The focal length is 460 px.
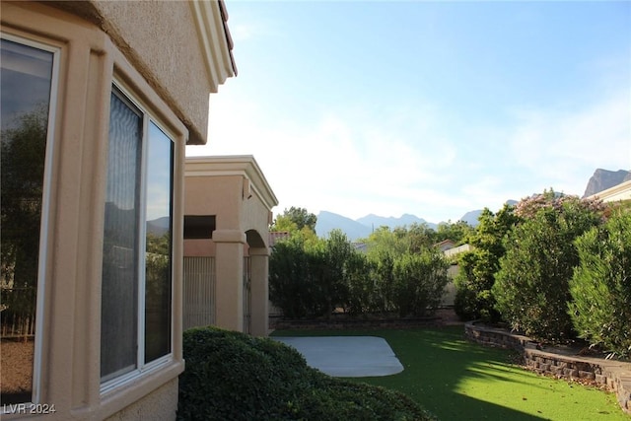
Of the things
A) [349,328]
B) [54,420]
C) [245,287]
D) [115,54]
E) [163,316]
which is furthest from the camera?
[349,328]

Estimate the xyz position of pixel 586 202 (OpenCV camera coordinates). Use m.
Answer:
(10.39, -0.30, 17.75)

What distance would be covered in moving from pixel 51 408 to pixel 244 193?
9.06 m

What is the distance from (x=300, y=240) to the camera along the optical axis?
1919 centimetres

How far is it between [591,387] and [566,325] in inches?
97.7

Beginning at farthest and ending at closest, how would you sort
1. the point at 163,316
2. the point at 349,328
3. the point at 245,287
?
the point at 349,328 → the point at 245,287 → the point at 163,316

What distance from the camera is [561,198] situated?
62.6ft

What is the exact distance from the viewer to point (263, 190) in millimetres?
13859

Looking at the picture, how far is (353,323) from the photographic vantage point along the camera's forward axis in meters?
18.1

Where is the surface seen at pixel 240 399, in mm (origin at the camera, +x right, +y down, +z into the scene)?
(-677, 1698, 4148)

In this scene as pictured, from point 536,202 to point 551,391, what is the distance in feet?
42.7

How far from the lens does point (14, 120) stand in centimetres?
236

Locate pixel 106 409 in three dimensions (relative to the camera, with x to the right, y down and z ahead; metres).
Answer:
(-1.16, 1.11, 2.58)

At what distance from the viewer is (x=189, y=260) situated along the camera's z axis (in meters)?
12.8

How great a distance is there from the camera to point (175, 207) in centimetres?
404

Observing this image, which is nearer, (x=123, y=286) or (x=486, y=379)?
(x=123, y=286)

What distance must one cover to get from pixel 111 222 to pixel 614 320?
8.18 metres

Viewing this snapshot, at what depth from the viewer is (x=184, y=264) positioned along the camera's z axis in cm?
1277

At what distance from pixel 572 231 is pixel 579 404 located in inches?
191

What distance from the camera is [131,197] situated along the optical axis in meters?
3.16

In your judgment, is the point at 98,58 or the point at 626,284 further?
the point at 626,284

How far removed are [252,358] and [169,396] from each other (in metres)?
0.95
